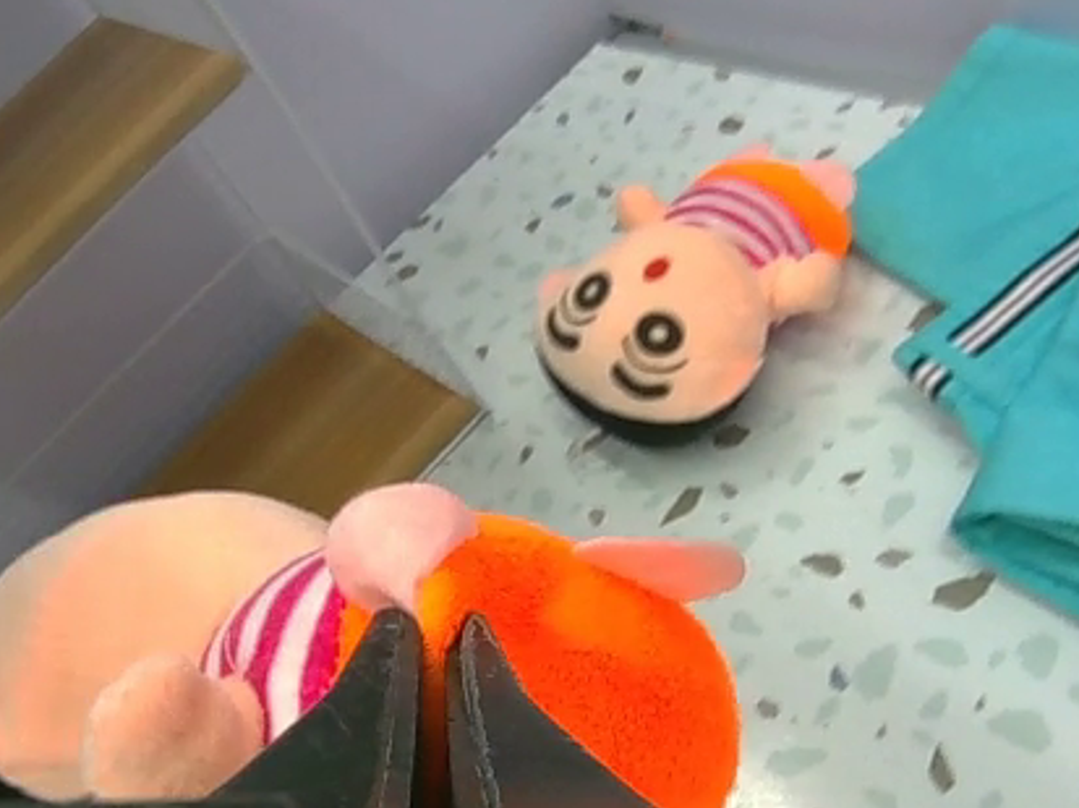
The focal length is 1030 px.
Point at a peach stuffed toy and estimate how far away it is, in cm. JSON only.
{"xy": [651, 330], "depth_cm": 47.8}
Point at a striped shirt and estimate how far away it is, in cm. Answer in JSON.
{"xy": [745, 213], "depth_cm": 51.0}
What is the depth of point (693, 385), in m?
0.476
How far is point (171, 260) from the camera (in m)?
0.686
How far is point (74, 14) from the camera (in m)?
0.592
